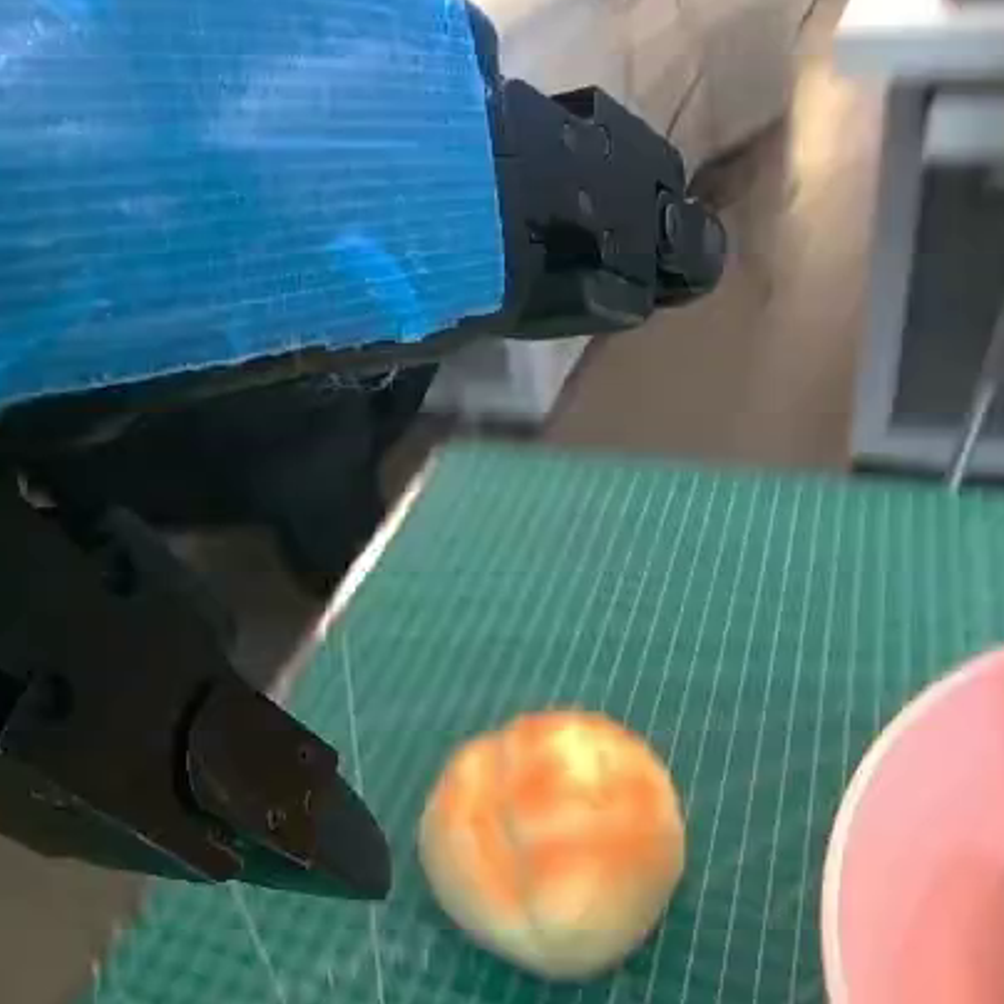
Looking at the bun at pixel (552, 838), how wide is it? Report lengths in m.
0.075 m.

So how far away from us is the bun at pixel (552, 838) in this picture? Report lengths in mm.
270 mm.

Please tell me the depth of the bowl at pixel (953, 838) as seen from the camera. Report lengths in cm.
24.1 cm.

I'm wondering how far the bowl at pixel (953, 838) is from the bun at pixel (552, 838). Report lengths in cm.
10.3 cm.

